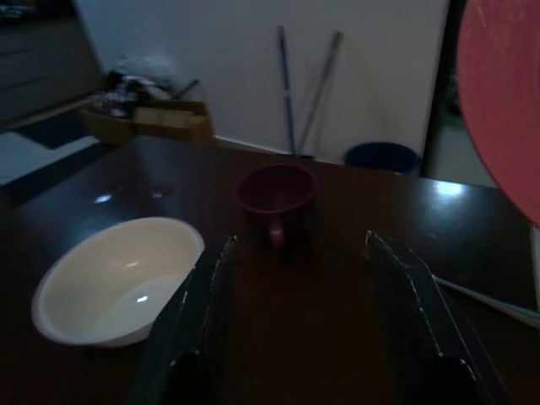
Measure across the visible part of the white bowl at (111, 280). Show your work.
Physical size ≈ 15.0 cm
Edges: (70, 343), (154, 218)
Size in the image = √((154 − 70)² + (343 − 218)²) = 151 px
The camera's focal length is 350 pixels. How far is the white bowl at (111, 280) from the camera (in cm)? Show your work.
Distance = focal length × physical size ÷ size in the image = 350 × 15.0 ÷ 151 = 34.8 cm
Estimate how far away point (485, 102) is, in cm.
14.1
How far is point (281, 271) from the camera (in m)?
0.381
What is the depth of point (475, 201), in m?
0.437
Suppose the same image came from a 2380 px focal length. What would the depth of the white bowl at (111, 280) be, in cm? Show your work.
Distance = focal length × physical size ÷ size in the image = 2380 × 15.0 ÷ 151 = 236.4 cm
